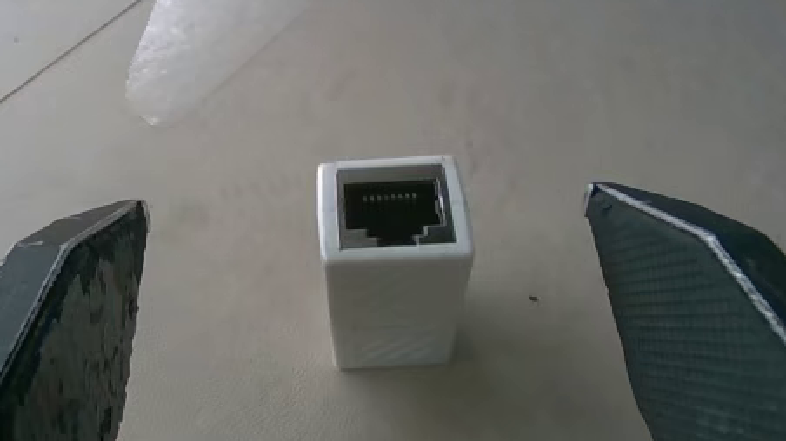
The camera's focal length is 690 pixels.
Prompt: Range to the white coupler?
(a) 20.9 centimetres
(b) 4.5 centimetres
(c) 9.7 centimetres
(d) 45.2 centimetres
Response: (c)

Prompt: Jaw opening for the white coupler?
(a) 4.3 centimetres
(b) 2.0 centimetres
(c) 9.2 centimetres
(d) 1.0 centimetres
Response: (b)

